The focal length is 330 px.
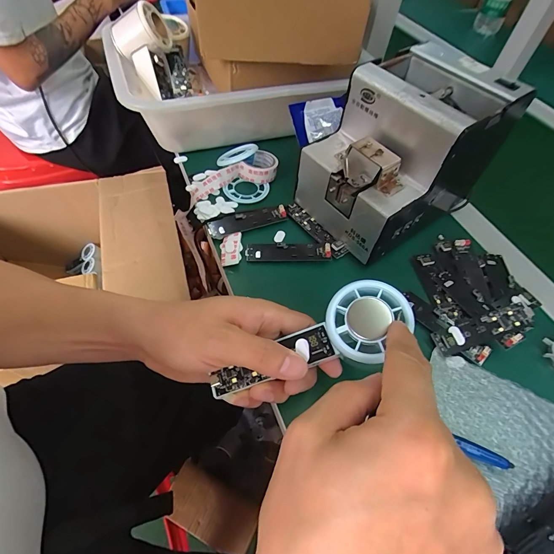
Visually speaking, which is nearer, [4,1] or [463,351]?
[463,351]

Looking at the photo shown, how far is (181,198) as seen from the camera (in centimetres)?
89.7

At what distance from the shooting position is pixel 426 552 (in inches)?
4.57

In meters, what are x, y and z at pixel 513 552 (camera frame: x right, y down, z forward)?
(0.148, 0.172, 0.206)

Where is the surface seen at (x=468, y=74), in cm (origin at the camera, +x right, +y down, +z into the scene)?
(18.9, -19.9, 32.4)

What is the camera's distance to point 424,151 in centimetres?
30.0

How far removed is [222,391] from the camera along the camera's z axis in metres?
0.244

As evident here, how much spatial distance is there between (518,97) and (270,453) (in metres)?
0.827

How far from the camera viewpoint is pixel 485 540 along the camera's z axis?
12.2 centimetres

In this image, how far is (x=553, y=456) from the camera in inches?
10.16

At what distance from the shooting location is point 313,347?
236 mm

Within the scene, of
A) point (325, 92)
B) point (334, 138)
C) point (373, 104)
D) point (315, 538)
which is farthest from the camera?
point (325, 92)

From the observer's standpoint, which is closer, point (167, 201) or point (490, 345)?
point (490, 345)

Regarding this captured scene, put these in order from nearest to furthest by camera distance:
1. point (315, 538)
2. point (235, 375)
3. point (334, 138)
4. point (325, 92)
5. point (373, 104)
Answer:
point (315, 538), point (235, 375), point (373, 104), point (334, 138), point (325, 92)

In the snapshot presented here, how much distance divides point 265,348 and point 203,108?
0.316m

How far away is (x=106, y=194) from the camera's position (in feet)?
2.871

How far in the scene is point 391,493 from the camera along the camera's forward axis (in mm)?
120

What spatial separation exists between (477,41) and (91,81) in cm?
99.8

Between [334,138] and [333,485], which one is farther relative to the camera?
[334,138]

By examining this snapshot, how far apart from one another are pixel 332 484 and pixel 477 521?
5.3 centimetres

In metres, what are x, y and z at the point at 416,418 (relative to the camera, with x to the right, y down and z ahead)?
(0.056, 0.057, 0.134)

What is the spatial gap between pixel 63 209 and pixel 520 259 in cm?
104.3

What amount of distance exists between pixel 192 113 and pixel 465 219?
368 millimetres
